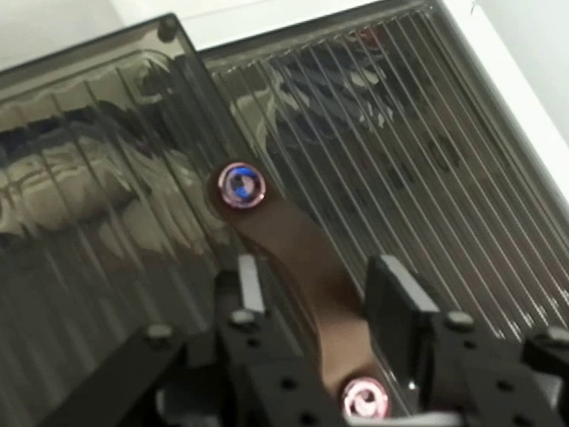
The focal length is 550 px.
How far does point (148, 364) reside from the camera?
0.345 ft

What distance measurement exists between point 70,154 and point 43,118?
0.016 meters

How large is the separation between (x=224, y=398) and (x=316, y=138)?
0.162m

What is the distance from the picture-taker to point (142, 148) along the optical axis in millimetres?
209

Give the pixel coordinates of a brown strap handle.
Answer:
[307, 257]

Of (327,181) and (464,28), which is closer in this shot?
(327,181)

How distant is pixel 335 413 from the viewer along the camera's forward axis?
0.091 metres

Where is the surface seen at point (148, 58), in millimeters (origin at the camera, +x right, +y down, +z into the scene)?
(-55, -63, 219)

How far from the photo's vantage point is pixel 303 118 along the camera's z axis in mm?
260

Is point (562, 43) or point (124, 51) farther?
point (562, 43)

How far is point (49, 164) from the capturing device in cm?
18.9

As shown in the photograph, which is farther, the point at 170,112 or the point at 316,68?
the point at 316,68

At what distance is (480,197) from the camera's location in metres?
0.301

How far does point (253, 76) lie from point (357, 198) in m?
0.074

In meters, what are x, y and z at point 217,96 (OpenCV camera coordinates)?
(-0.029, -0.050, 0.234)

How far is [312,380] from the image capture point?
3.89 inches

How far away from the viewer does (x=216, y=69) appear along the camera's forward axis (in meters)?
0.237

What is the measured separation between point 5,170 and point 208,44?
10.3cm
